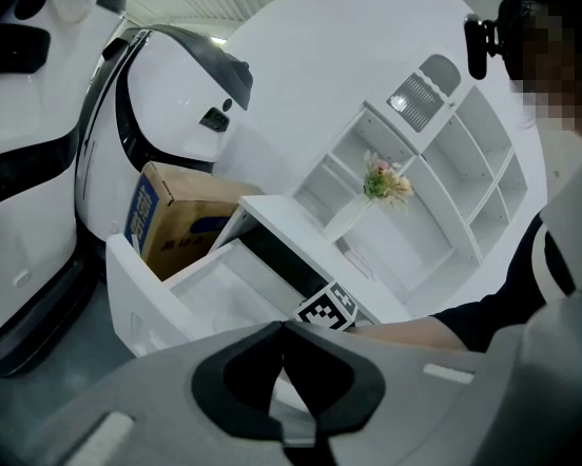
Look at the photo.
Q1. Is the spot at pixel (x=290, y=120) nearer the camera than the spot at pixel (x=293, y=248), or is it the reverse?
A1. spot at pixel (x=293, y=248)

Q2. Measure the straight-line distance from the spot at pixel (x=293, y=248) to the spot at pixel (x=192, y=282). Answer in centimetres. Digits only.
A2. 21.5

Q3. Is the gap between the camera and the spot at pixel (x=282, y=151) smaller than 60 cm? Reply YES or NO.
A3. NO

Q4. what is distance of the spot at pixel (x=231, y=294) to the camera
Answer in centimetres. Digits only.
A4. 36.2

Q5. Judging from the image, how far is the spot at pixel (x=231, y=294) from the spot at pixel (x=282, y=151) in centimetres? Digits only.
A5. 83.9

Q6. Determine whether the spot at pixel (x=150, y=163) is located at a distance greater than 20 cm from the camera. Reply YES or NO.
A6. YES

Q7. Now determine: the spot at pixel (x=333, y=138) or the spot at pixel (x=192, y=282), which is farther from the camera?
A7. spot at pixel (x=333, y=138)

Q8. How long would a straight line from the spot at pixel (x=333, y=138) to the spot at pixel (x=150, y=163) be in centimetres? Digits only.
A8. 64.3

